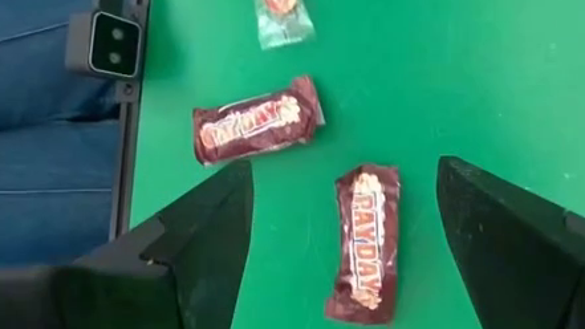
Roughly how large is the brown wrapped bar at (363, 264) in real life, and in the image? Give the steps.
Actual size ≈ 9.5 cm
Endpoints: (358, 324), (372, 165)
Size in pixels = √((372 − 358)² + (324 − 165)²) = 160 px
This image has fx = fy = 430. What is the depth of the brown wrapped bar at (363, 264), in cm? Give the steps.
Distance from the camera = focal length × actual size / size in pixels = 430 × 9.5 / 160 = 25.5 cm
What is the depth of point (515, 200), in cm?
7.9
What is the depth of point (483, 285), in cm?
8.4
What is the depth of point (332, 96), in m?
0.288
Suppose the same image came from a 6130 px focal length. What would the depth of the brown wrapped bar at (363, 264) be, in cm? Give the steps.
Distance from the camera = focal length × actual size / size in pixels = 6130 × 9.5 / 160 = 364.0 cm
